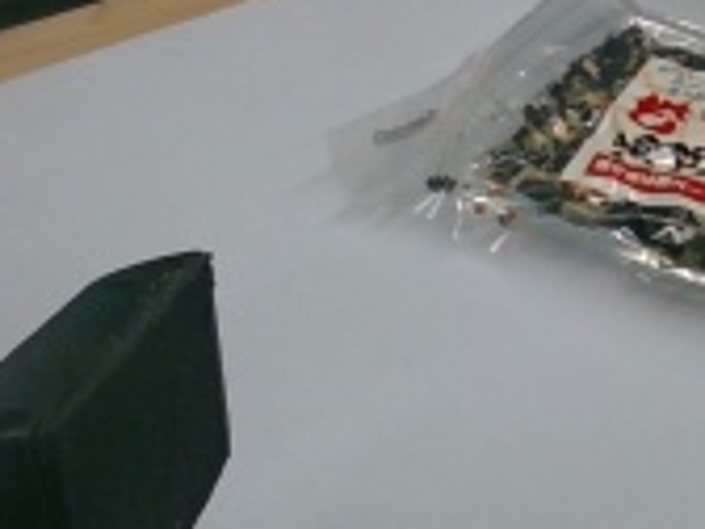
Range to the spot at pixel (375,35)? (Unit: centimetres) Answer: The camera is 41.8 centimetres from the spot at pixel (375,35).
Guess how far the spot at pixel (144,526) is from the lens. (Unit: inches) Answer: It's about 3.4 inches away.
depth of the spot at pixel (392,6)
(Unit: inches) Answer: That's 17.3 inches.
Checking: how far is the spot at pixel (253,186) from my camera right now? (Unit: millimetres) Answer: 338 millimetres or so.
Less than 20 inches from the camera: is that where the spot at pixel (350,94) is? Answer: Yes.
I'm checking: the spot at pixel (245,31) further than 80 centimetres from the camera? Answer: No.
